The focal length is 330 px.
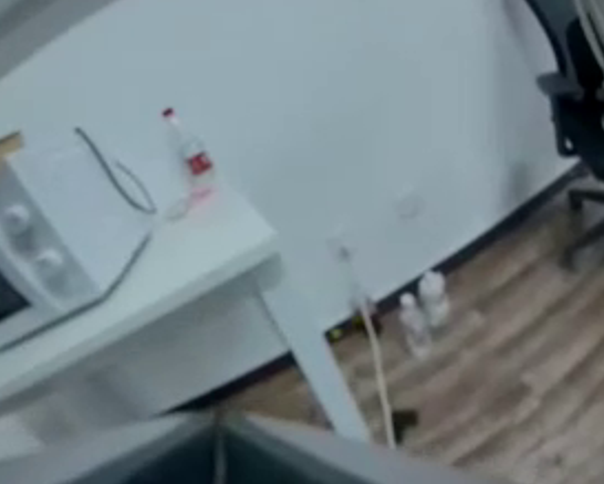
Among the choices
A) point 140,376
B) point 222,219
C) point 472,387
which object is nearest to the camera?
point 222,219

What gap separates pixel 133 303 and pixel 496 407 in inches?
36.89

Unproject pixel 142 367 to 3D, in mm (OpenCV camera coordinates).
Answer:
(-545, 452, 1027)

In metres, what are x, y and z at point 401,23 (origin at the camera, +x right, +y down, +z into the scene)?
(0.338, -0.675, 0.961)

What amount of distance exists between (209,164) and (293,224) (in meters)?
0.330

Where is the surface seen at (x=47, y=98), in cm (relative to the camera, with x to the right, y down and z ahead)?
(-66.6, -40.9, 69.0)

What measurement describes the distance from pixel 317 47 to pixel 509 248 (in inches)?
41.16

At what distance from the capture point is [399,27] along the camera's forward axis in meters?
0.964

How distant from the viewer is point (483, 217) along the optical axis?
1.297 metres

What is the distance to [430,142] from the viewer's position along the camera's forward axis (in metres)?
1.117

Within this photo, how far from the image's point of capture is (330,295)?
3.842 ft

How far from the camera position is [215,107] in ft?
2.818

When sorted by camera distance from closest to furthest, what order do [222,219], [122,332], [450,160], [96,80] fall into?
[122,332]
[222,219]
[96,80]
[450,160]

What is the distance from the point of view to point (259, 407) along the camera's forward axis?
111.1cm

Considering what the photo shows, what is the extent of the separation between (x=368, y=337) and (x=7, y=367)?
1112mm

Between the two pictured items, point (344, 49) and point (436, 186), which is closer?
point (344, 49)

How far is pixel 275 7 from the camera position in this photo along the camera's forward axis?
829 mm

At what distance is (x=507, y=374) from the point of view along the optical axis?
2.909 ft

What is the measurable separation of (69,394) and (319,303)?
997 millimetres

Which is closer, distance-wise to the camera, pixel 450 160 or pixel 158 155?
pixel 158 155

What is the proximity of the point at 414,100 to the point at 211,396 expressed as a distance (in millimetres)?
1262

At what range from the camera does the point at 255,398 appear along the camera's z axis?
1.153 meters

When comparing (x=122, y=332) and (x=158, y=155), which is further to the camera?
(x=158, y=155)
